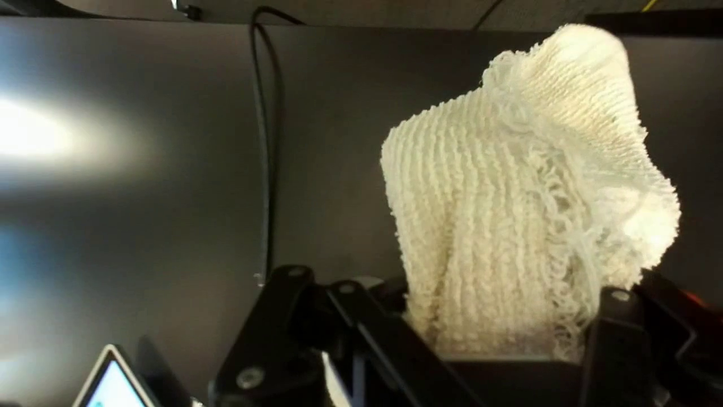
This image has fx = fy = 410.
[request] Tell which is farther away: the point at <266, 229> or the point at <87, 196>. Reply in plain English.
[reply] It's the point at <87, 196>.
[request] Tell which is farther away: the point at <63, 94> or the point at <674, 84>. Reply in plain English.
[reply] It's the point at <63, 94>.
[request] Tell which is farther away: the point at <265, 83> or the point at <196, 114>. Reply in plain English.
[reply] It's the point at <196, 114>.
